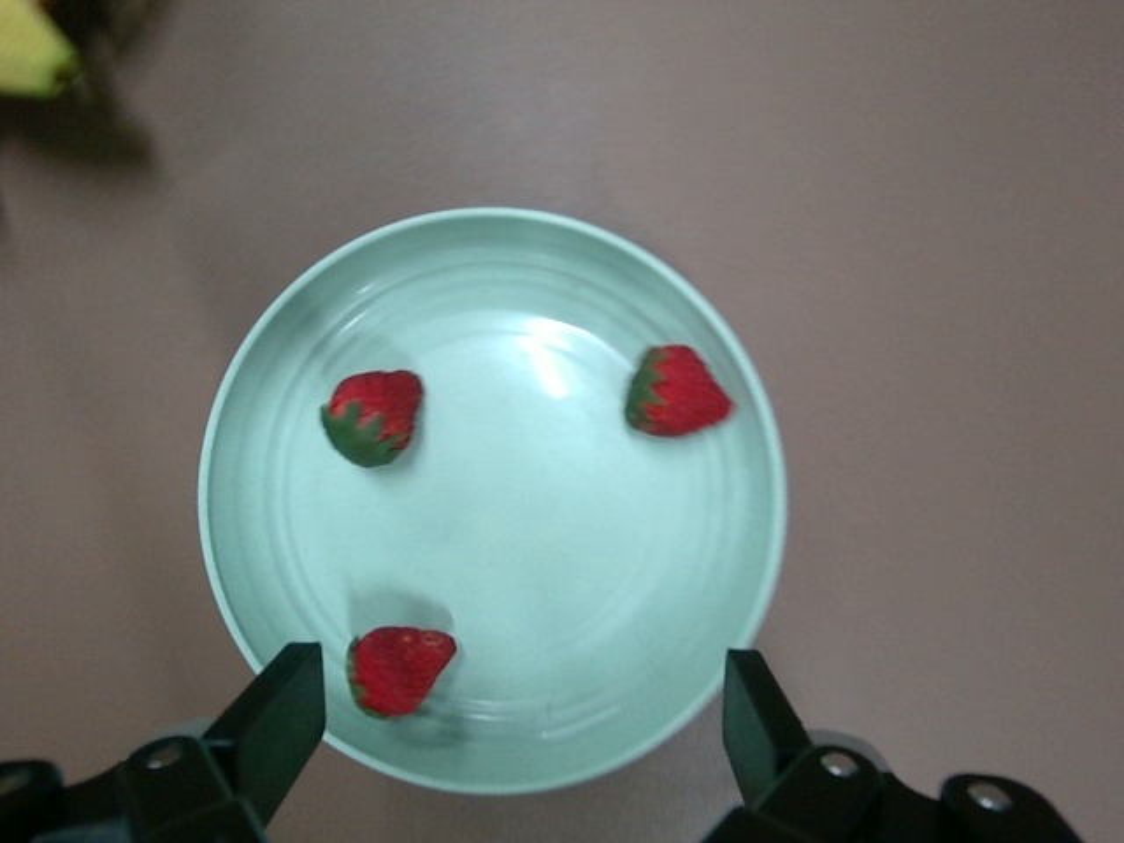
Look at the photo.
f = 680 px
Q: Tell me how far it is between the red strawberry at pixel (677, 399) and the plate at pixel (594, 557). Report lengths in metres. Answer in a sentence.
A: The red strawberry at pixel (677, 399) and the plate at pixel (594, 557) sit about 0.067 metres from each other.
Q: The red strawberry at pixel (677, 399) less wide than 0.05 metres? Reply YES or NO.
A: YES
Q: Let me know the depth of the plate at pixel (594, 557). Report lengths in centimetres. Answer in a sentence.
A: The depth of the plate at pixel (594, 557) is 25.0 centimetres.
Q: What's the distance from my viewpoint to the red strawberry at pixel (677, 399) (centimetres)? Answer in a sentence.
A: From where the picture was taken, the red strawberry at pixel (677, 399) is about 22.8 centimetres away.
